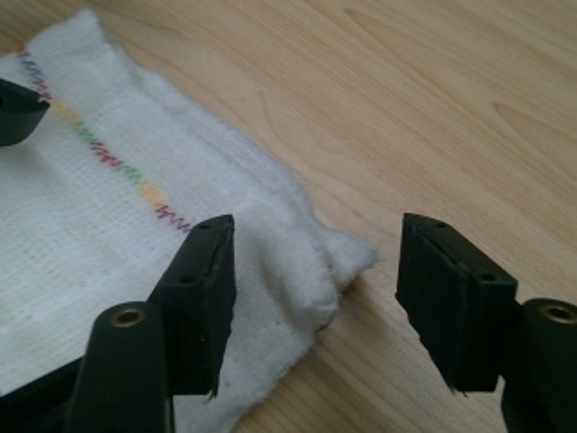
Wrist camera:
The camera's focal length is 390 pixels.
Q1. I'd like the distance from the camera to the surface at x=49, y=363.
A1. 3.5 in

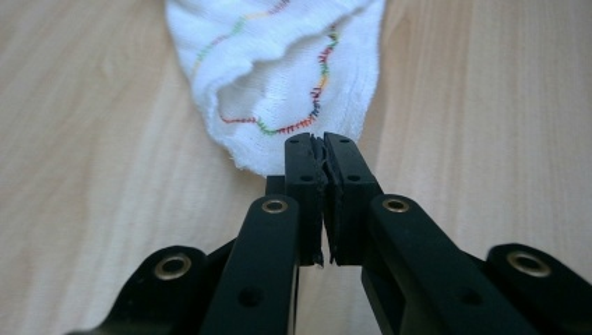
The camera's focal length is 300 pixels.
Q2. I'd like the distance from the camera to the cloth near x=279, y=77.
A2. 5.8 in

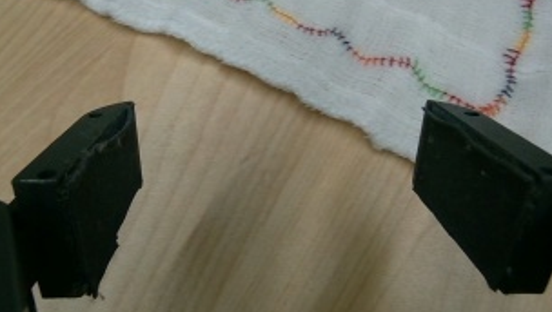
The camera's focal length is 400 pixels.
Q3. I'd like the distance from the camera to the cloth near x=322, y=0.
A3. 6.2 in

